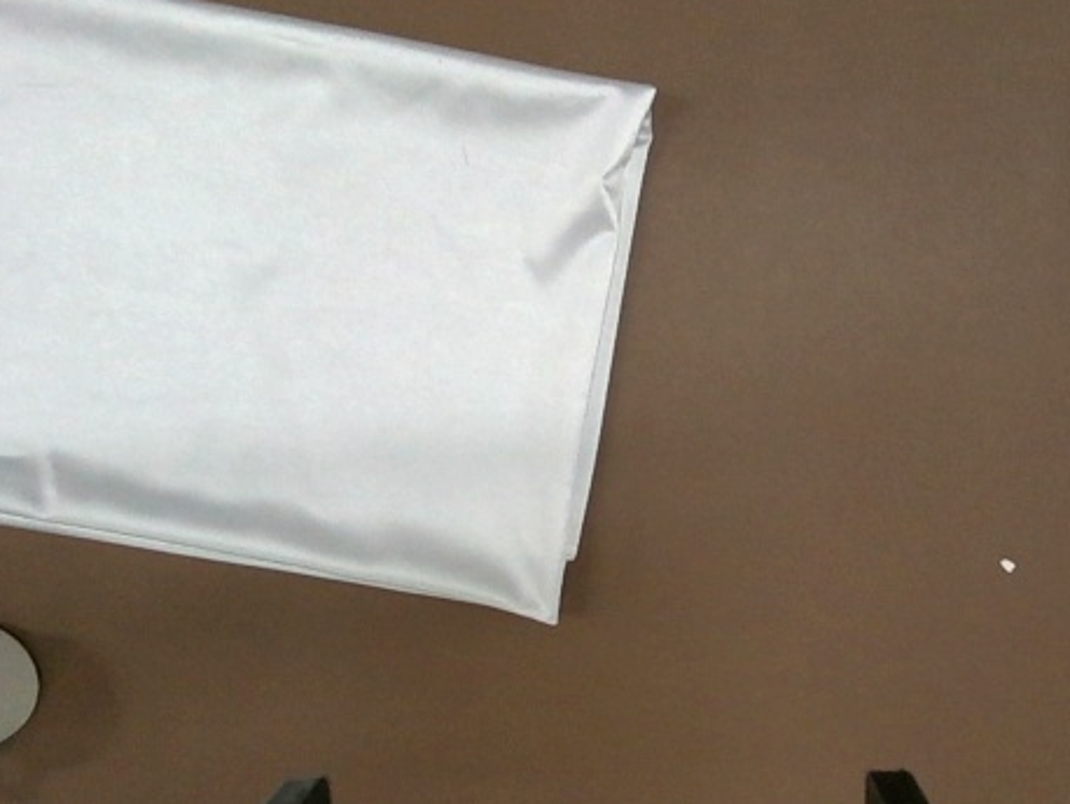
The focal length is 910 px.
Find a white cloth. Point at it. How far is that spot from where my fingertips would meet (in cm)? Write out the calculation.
Where the fingertips would meet: at (602, 786), depth: about 16.4 cm
White cloth: at (265, 283), depth: about 58.1 cm
Forward = object depth - fingertip depth = 58.1 - 16.4 = 41.7 cm
Right of the fingertips: about -24.5 cm
Down from the fingertips: about -17.1 cm
Distance = sqrt(forward^2 + right^2 + down^2) = sqrt(41.7^2 + (-24.5)^2 + (-17.1)^2) = 51.3 cm
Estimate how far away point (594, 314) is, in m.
0.583
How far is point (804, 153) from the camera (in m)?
0.576
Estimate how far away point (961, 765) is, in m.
0.630
